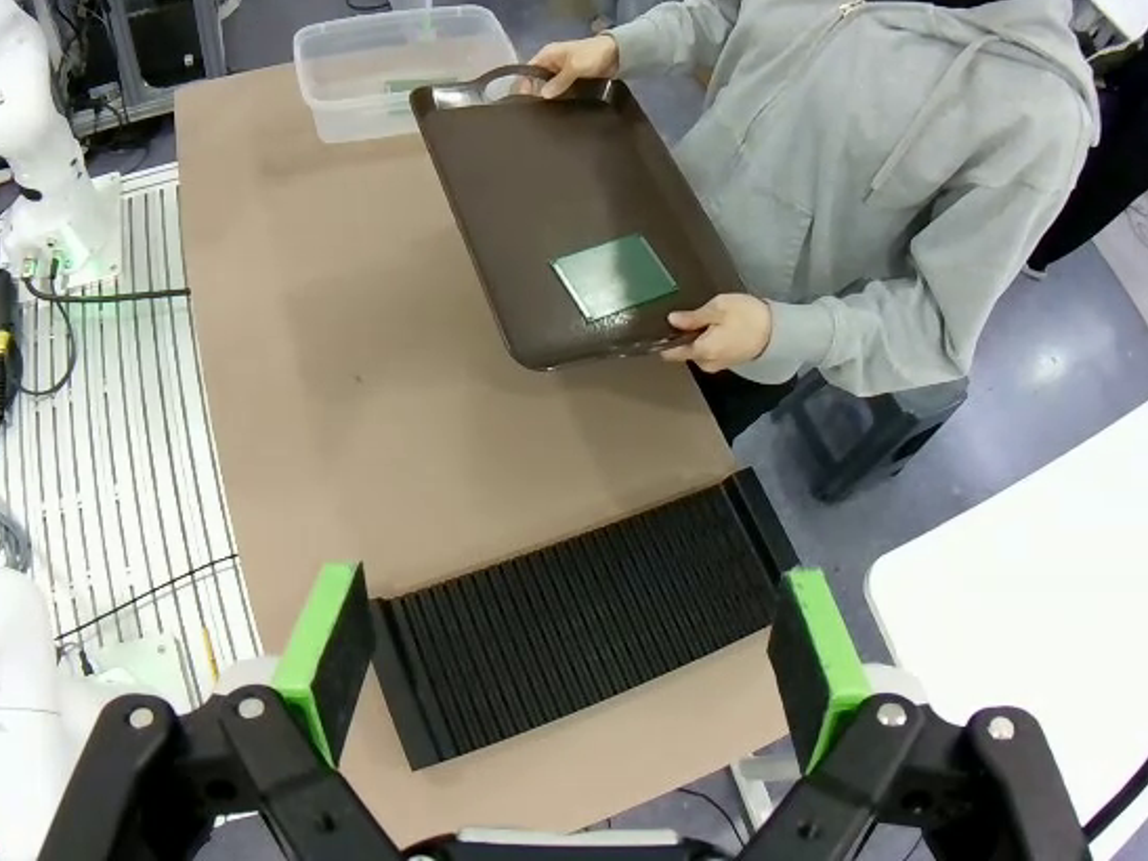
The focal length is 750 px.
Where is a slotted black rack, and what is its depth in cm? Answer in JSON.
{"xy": [492, 652], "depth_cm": 73.9}
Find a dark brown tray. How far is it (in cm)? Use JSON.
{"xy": [548, 179], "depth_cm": 84.0}
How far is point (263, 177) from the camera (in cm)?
101.2
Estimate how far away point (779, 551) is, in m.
0.827
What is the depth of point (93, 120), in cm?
193.1
